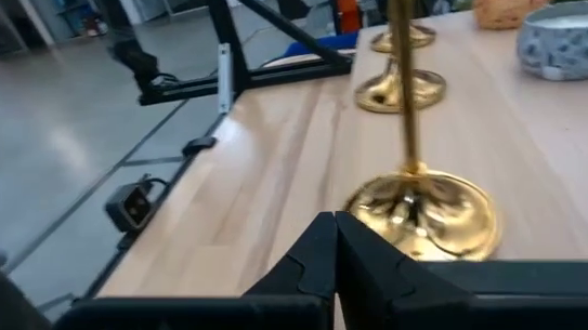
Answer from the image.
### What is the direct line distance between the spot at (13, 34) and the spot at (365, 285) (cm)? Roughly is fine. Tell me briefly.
Around 688 cm.

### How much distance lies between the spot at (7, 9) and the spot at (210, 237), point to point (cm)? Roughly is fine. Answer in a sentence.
That's roughly 654 cm.

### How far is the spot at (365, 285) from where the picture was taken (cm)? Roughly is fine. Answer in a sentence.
It's about 7 cm away.

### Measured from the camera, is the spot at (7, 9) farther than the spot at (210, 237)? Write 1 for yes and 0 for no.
1

